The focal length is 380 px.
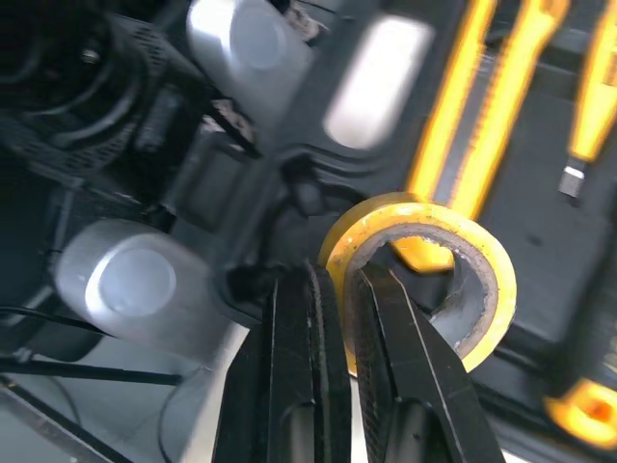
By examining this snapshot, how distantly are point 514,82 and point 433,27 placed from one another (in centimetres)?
4.6

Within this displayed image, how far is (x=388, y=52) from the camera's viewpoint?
17.2 centimetres

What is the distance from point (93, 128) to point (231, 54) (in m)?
0.127

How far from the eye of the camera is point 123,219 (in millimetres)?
298

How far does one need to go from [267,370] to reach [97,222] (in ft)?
0.904

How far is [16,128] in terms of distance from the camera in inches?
9.39

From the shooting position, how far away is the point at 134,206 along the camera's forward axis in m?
0.293

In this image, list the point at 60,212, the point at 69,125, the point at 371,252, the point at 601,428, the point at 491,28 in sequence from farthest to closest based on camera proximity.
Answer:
the point at 60,212, the point at 69,125, the point at 491,28, the point at 601,428, the point at 371,252

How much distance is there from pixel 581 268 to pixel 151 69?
268 millimetres

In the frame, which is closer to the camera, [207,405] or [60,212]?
[207,405]

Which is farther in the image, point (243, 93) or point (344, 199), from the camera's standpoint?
point (243, 93)

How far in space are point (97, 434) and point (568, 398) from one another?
3.272 feet

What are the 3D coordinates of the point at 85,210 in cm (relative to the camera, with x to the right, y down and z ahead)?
(-17.3, -1.7, 28.9)

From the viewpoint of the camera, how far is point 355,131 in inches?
6.35

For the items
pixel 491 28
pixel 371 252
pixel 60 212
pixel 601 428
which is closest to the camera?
pixel 371 252

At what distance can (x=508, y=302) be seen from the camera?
88mm

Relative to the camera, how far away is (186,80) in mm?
275

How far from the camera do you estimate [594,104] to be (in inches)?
5.78

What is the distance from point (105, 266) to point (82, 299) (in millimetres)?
29

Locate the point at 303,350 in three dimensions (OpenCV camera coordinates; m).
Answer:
(-0.001, 0.019, 0.062)

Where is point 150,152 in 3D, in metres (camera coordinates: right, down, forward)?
(-0.114, -0.058, 0.269)

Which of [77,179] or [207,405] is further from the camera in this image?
[77,179]

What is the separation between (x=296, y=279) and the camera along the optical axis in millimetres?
82
